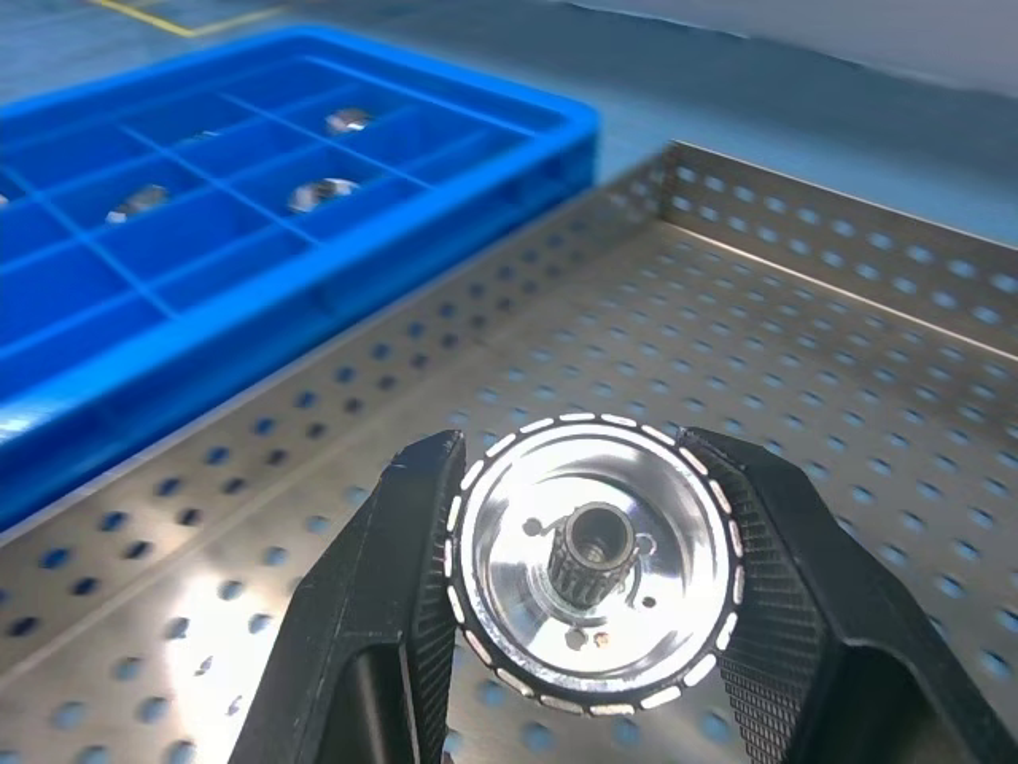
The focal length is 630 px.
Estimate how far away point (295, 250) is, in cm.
26.7
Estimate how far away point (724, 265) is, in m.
0.303
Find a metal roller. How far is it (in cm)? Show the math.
Pixel: (594, 573)
Edge pixels: (594, 414), (594, 713)
Size in pixels = 713 - 414 = 299 px
Physical size: about 3.8 cm
Distance = focal length * physical size / size in pixels = 630 * 3.8 / 299 = 8.0 cm
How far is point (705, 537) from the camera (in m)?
0.080
